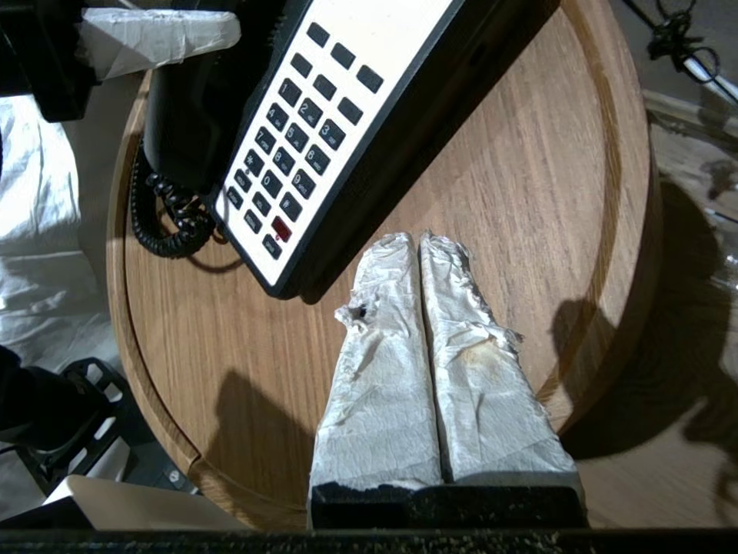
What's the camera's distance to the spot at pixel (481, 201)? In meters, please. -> I'd say 0.248 meters.
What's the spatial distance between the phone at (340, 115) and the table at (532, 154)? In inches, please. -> It's about 3.7 inches.
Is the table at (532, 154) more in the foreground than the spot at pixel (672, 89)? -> yep
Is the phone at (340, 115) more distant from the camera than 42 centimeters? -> nope
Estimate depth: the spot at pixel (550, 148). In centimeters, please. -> Roughly 23.0 centimeters.
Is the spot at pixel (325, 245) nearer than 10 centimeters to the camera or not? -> nope
